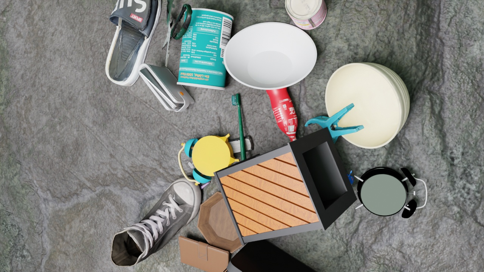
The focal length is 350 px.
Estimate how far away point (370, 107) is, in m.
0.565
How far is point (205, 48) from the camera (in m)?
0.652
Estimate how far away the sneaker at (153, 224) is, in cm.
76.0
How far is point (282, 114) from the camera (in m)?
0.667
